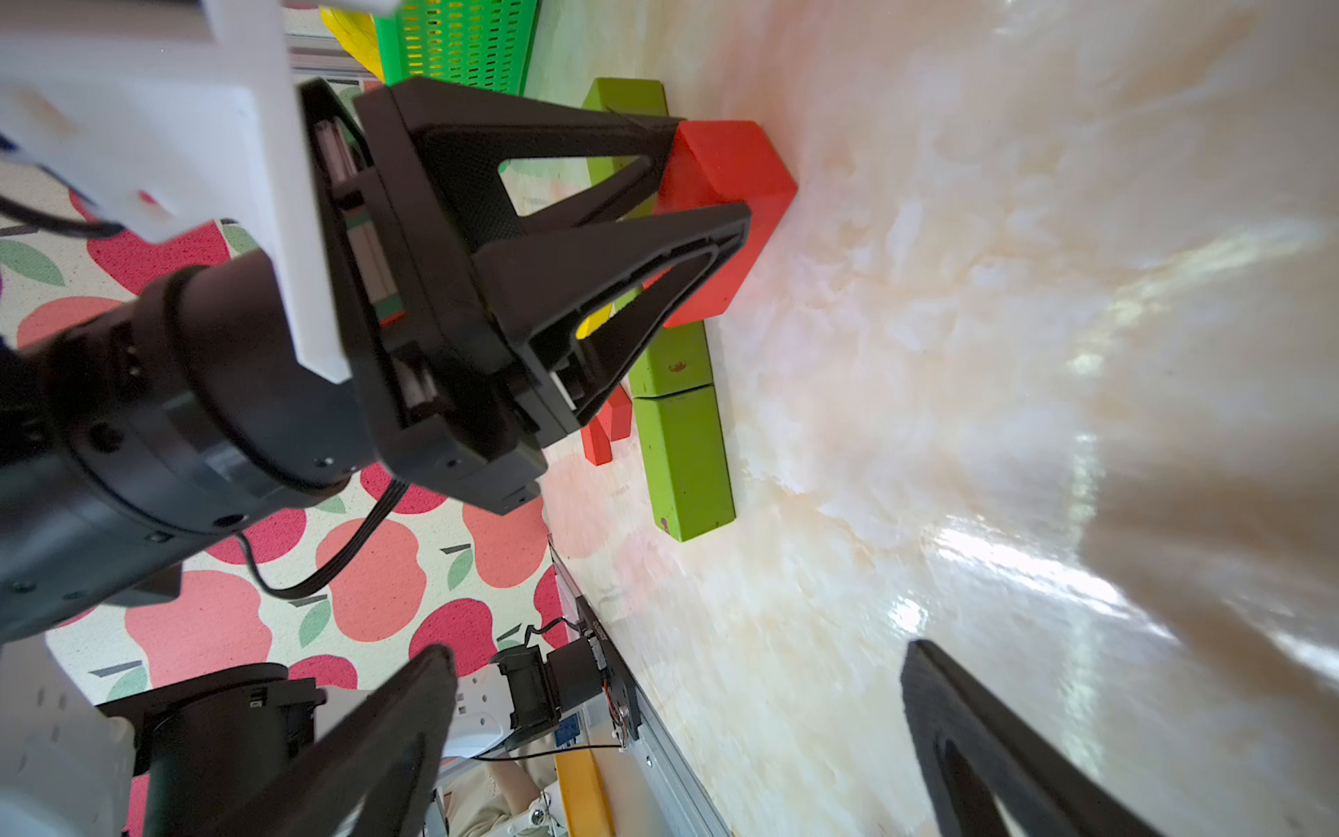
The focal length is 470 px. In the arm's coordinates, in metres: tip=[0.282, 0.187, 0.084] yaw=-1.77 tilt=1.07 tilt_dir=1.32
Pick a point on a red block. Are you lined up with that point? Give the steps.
Red block: at (727, 167)
Where the gripper would land, going straight down: (926, 544)
Offset right in the picture: about -0.067 m
Offset up in the picture: about 0.090 m
Picture right, in the arm's axes = (cos(yaw), sin(yaw)) = (cos(-1.77), sin(-1.77)) = (-0.198, -0.980)
Picture up, in the arm's axes = (-sin(yaw), cos(yaw)) = (0.980, -0.198)
Move = offset right * picture right + offset up * picture up = -0.067 * (-0.198, -0.980) + 0.090 * (0.980, -0.198) = (0.101, 0.048) m
Goal = tip + move = (0.282, 0.187) + (0.101, 0.048) = (0.383, 0.235) m
Distance to move = sqrt(0.101^2 + 0.048^2) = 0.112 m
Lined up (within 0.02 m)? 0.112 >= 0.02, so no
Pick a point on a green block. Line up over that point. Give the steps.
Green block: at (676, 420)
Where the gripper would land, going straight down: (926, 544)
Offset right in the picture: about -0.103 m
Offset up in the picture: about -0.002 m
Picture right, in the arm's axes = (cos(yaw), sin(yaw)) = (cos(-1.77), sin(-1.77)) = (-0.198, -0.980)
Picture up, in the arm's axes = (-sin(yaw), cos(yaw)) = (0.980, -0.198)
Move = offset right * picture right + offset up * picture up = -0.103 * (-0.198, -0.980) + (-0.002) * (0.980, -0.198) = (0.018, 0.101) m
Goal = tip + move = (0.282, 0.187) + (0.018, 0.101) = (0.300, 0.288) m
Distance to move = sqrt(0.018^2 + 0.101^2) = 0.103 m
Lined up before the move (within 0.02 m)? 0.103 >= 0.02, so no
